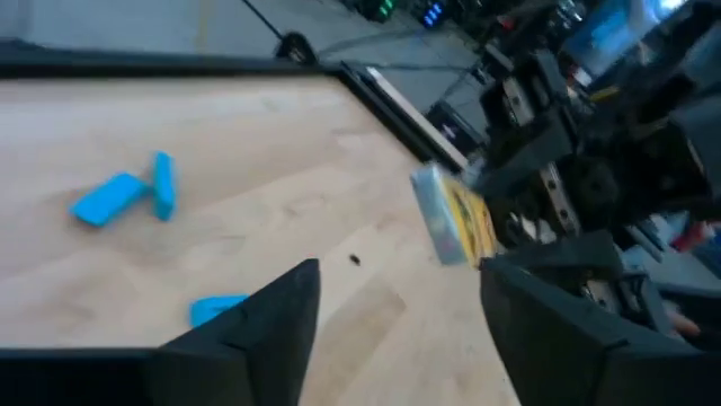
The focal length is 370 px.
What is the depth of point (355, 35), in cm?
382.9
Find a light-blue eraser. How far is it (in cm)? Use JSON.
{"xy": [104, 203], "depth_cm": 25.0}
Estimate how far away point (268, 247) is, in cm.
32.2
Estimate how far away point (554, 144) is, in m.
0.21
